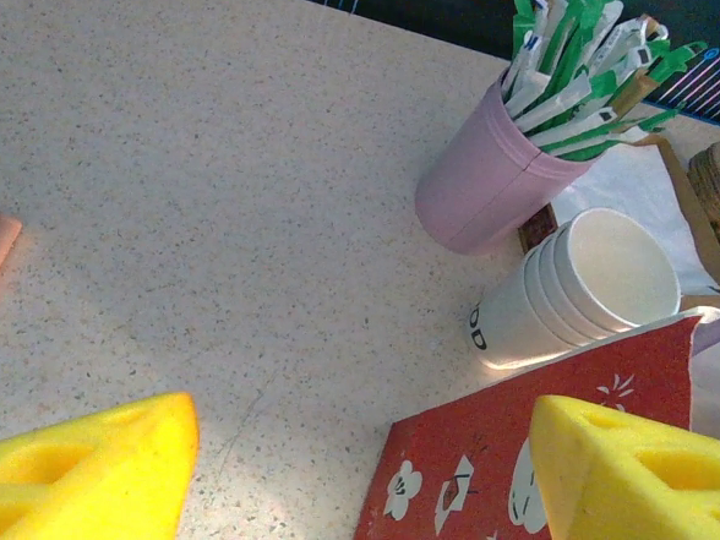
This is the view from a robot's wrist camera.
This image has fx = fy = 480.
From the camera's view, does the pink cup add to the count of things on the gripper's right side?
yes
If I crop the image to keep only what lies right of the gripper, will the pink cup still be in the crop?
yes
